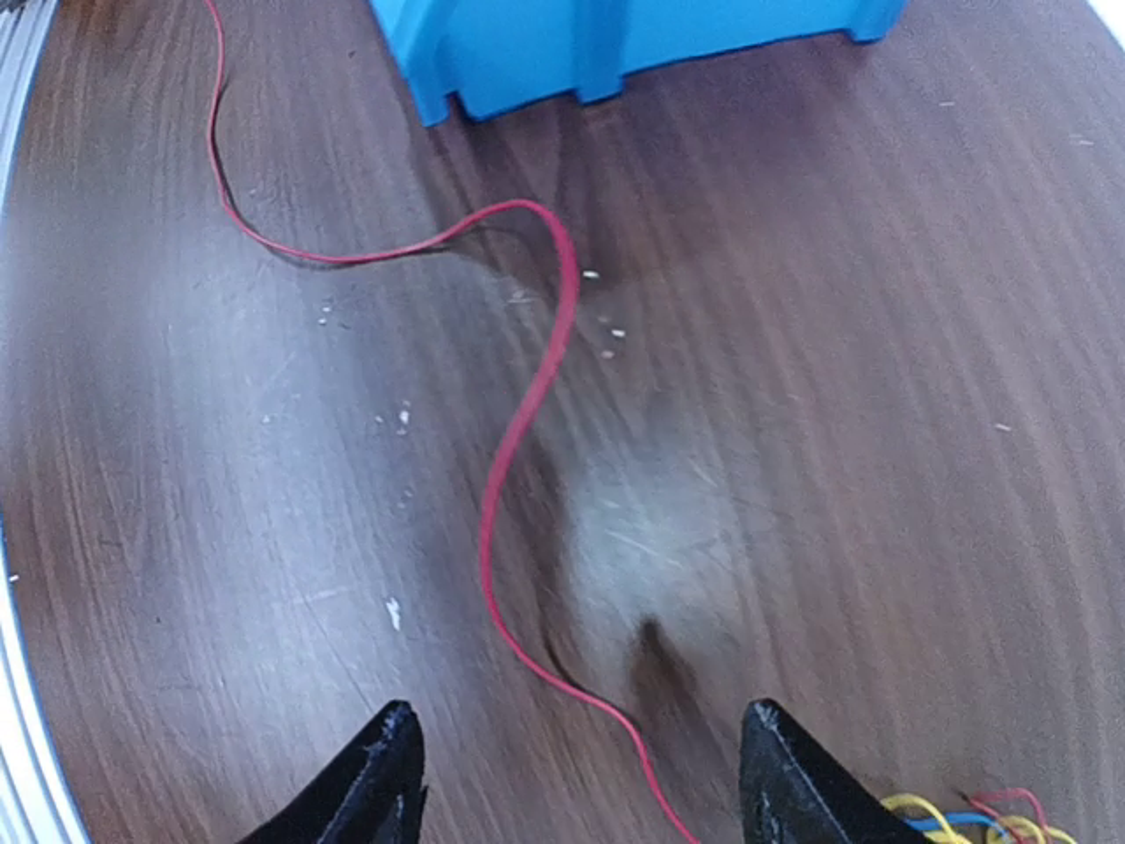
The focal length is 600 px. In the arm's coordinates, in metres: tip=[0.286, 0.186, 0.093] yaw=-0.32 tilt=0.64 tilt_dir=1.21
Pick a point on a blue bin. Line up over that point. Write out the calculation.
Blue bin: pixel (501, 53)
Going straight down, the gripper lands at: (571, 658)
Gap right in the image ≈ -0.021 m
Gap up in the image ≈ 0.188 m
Image right, in the arm's axes = (cos(yaw), sin(yaw)) = (cos(-0.32), sin(-0.32)) = (0.949, -0.315)
Image up, in the arm's axes = (-sin(yaw), cos(yaw)) = (0.315, 0.949)
Move = gap right × image right + gap up × image up = -0.021 × (0.949, -0.315) + 0.188 × (0.315, 0.949) = (0.039, 0.185) m
Goal = tip + move = (0.286, 0.186) + (0.039, 0.185) = (0.325, 0.371) m
Distance to move = √(0.039² + 0.185²) = 0.189 m
Lined up to begin with (within 0.02 m)? 0.189 ≥ 0.02, so no
